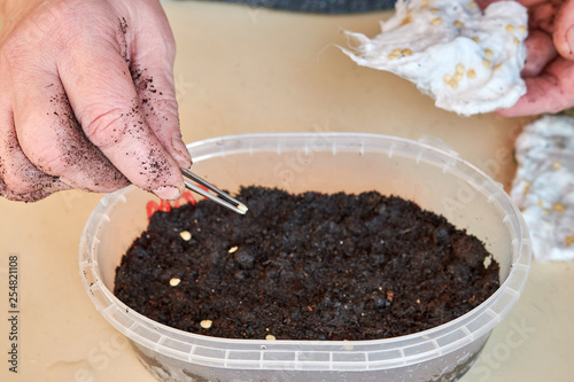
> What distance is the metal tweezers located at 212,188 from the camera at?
about 34.7cm
